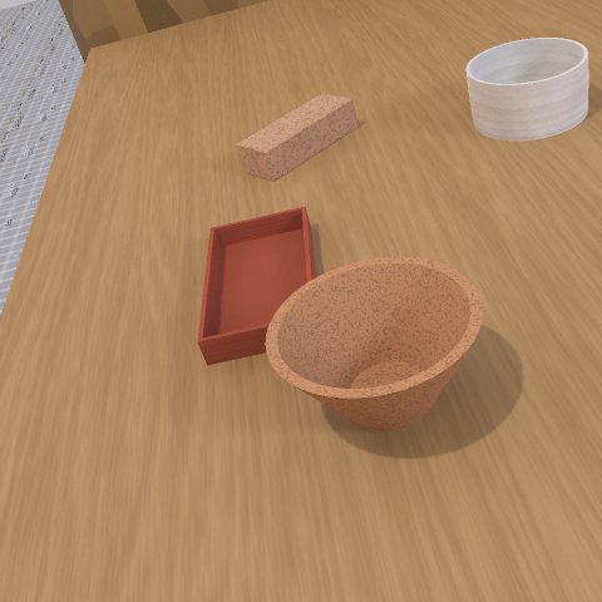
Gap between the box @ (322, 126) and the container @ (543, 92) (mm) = 78
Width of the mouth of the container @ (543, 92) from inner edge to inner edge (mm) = 67
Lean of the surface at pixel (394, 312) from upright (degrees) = 30
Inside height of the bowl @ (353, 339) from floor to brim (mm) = 35
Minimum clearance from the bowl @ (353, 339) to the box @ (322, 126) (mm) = 180
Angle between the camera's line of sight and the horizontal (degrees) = 35
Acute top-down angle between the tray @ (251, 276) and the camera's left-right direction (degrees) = 88
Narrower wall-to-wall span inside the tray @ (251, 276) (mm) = 49
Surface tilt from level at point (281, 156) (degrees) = 90
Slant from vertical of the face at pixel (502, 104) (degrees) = 1
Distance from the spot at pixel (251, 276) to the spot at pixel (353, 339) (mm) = 102
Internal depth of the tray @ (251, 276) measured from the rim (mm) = 12
